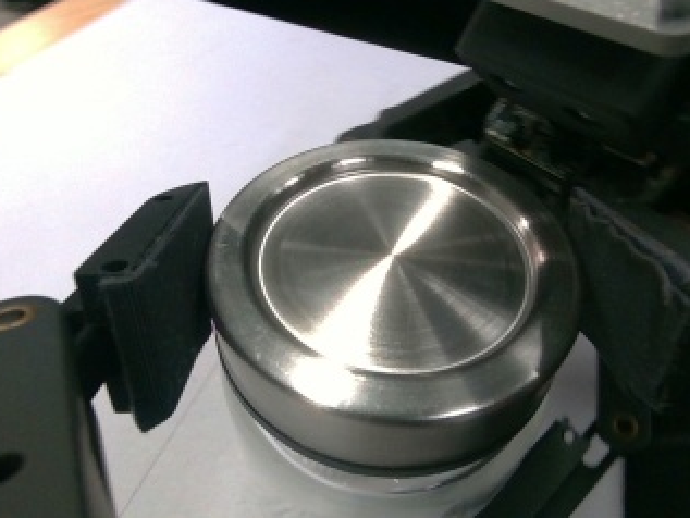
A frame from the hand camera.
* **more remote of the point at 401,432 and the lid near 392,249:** The lid near 392,249
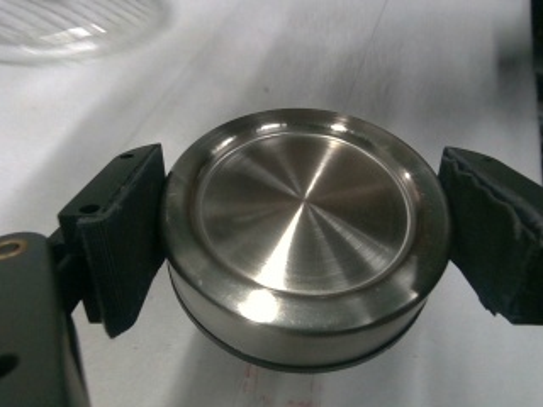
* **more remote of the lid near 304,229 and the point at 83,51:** The point at 83,51
